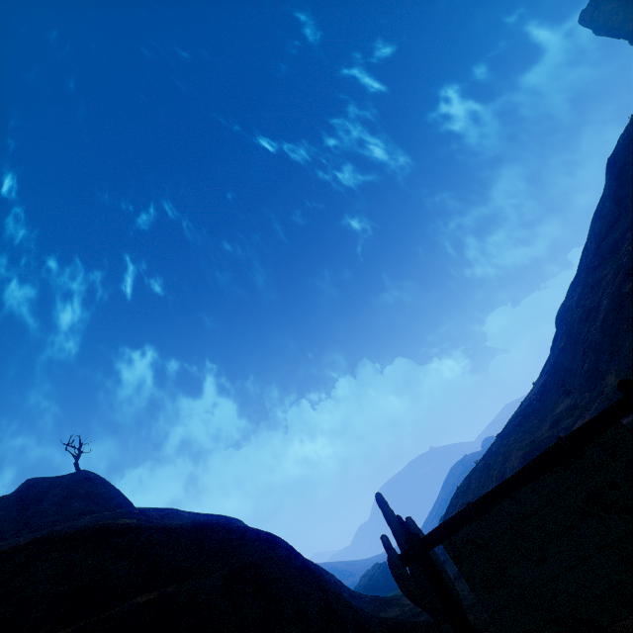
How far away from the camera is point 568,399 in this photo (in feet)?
90.4

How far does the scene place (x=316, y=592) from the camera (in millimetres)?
7883

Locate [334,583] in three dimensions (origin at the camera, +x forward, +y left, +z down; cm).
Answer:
(2347, -136, 1977)

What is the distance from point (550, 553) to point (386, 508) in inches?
357

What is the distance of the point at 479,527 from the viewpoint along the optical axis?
141 inches

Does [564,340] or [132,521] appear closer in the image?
[132,521]

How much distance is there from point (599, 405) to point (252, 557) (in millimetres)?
21512

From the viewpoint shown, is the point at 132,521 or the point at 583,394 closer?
the point at 132,521

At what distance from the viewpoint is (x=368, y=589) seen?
64188 mm

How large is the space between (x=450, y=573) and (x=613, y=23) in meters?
101

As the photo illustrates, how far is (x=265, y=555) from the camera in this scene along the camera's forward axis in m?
8.41

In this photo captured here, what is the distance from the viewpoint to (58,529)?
1533 centimetres

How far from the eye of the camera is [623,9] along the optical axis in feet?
202

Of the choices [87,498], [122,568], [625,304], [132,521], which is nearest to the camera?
[122,568]

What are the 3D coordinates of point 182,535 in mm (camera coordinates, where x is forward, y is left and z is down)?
(9414, 3986, 6516)

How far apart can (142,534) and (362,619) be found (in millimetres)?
6519

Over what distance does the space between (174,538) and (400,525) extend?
7203 millimetres

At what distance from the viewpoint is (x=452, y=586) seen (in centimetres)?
930

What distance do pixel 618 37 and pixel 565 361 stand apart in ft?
258

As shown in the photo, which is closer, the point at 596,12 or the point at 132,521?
the point at 132,521

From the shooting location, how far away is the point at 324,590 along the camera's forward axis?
8172 millimetres

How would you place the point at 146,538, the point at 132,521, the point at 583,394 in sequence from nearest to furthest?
1. the point at 146,538
2. the point at 132,521
3. the point at 583,394

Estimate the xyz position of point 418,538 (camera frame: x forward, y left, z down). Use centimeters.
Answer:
(386, -125, 271)
